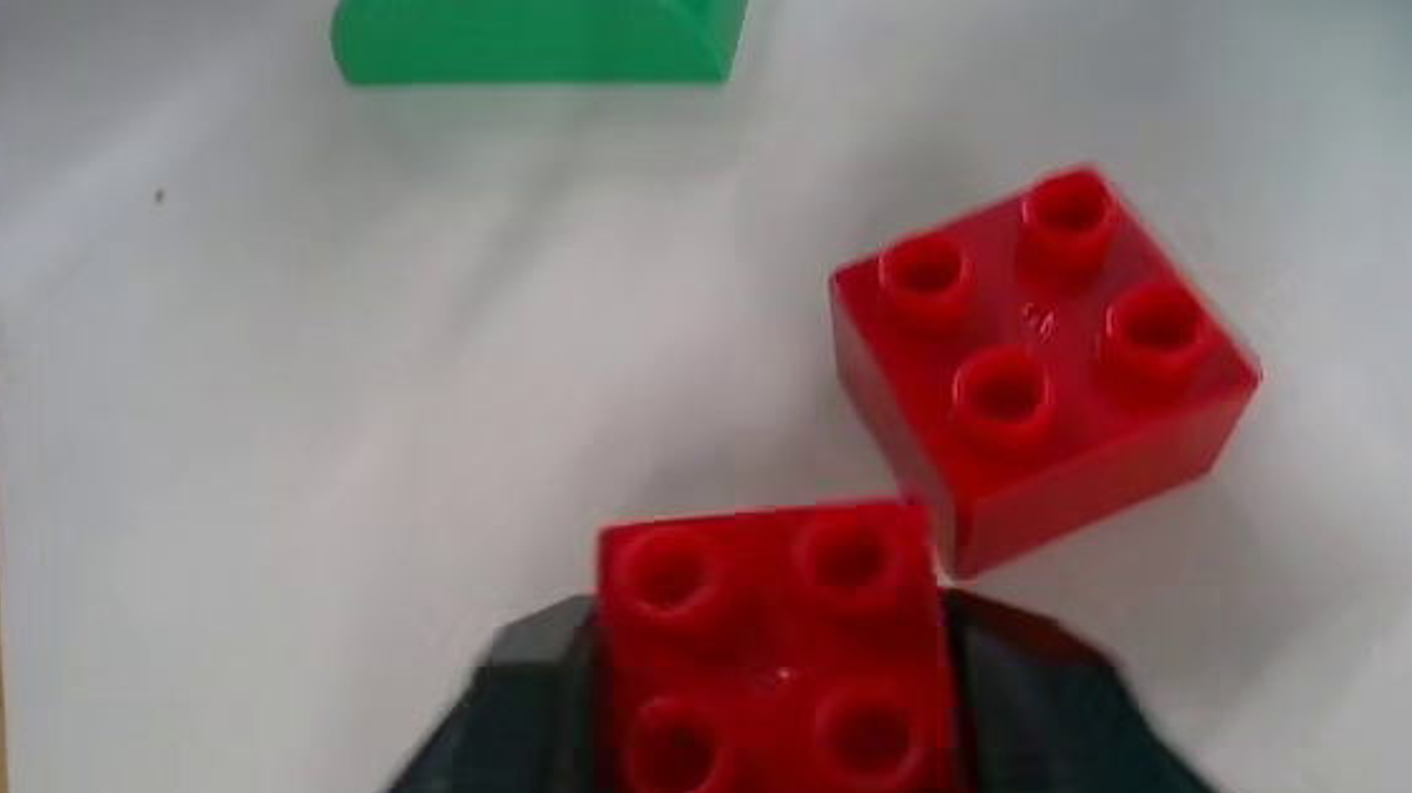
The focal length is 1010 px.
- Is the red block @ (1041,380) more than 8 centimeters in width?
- no
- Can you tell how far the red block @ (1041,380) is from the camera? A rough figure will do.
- Somewhere near 0.09 meters.
